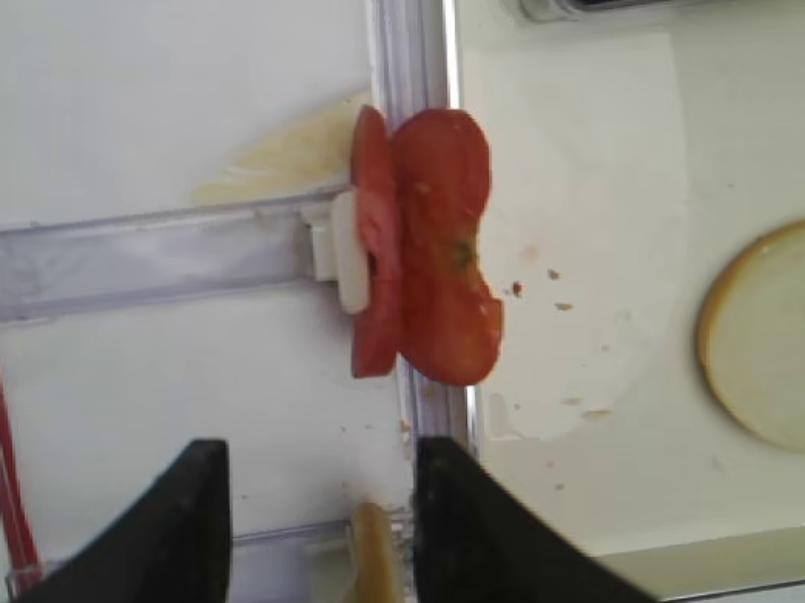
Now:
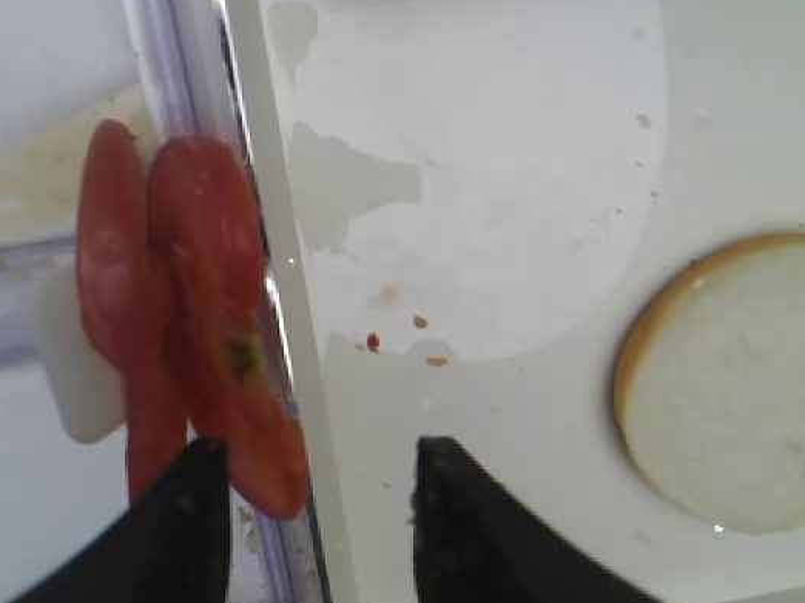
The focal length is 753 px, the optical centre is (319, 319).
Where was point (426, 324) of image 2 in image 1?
[557, 276]
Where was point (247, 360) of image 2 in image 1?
[469, 255]
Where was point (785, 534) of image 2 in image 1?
out of view
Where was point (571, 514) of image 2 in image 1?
[662, 439]
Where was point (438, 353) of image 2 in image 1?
[565, 300]
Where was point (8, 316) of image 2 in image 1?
[256, 253]
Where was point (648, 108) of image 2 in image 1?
[726, 121]
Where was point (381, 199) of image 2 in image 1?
[531, 178]
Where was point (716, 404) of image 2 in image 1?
[779, 344]
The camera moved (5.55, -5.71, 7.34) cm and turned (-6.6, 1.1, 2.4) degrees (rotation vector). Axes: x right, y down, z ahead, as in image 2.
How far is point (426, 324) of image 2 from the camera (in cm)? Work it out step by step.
Match in image 1: (557, 276)
Lens distortion: small
Without the rotation = (557, 276) rotated by (6.6, -1.1, -2.4) degrees = (541, 179)
Disparity in y = 179 - 324 = -145 px
Pixels from centre = 179 - 319 = -140 px
Depth = (focal length * move down - pixels from centre * move ahead) / disparity = (753 * (-5.71) - (-140) * 7.34) / (-145) = (-4299.63 - (-1027.6)) / (-145) = -3272.03 / (-145) = 22.6 cm
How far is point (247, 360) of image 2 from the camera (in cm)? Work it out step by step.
Match in image 1: (469, 255)
Lens distortion: small
Without the rotation = (469, 255) rotated by (6.6, -1.1, -2.4) degrees = (452, 161)
Disparity in x = 452 - 247 = 205 px
Pixels from centre = 452 - 319 = 133 px
Depth = (focal length * move right - pixels from centre * move ahead) / disparity = (753 * 5.55 - 133 * 7.34) / 205 = (4179.15 - 976.22) / 205 = 3202.93 / 205 = 15.6 cm
